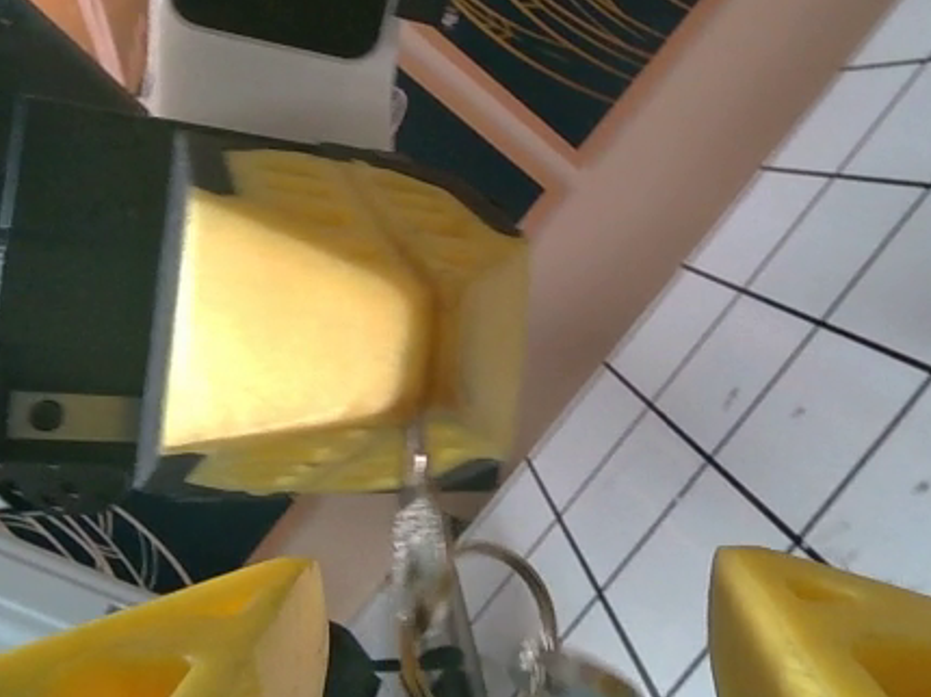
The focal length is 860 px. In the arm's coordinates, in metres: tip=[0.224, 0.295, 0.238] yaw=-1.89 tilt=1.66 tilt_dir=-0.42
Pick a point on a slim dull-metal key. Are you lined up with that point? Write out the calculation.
Slim dull-metal key: pixel (416, 520)
Going straight down, the gripper lands at: (511, 597)
Offset right in the picture: about -0.003 m
Offset up in the picture: about 0.005 m
Picture right, in the arm's axes = (cos(yaw), sin(yaw)) = (cos(-1.89), sin(-1.89)) = (-0.314, -0.949)
Picture up, in the arm's axes = (-sin(yaw), cos(yaw)) = (0.949, -0.314)
Move = offset right * picture right + offset up * picture up = -0.003 * (-0.314, -0.949) + 0.005 * (0.949, -0.314) = (0.006, 0.001) m
New position = tip + move = (0.224, 0.295) + (0.006, 0.001) = (0.230, 0.296) m
Distance to move = sqrt(0.006^2 + 0.001^2) = 0.006 m
Lined up (within 0.02 m)? 0.006 < 0.02, so yes
